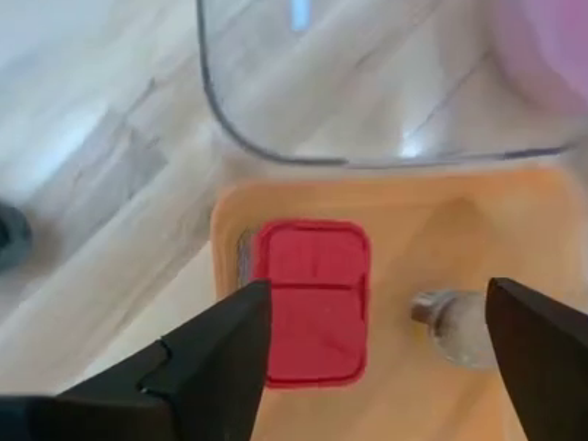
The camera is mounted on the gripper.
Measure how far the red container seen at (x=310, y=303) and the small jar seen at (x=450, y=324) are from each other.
Around 9.4 cm

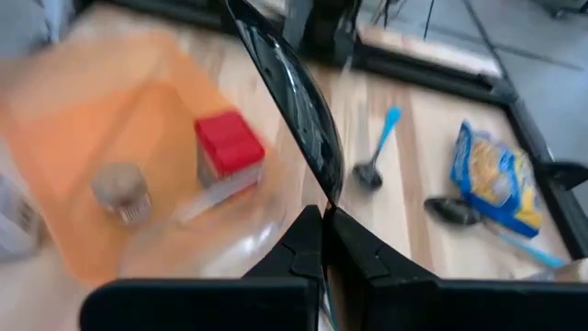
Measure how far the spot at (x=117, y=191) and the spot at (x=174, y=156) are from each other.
Around 9.8 cm

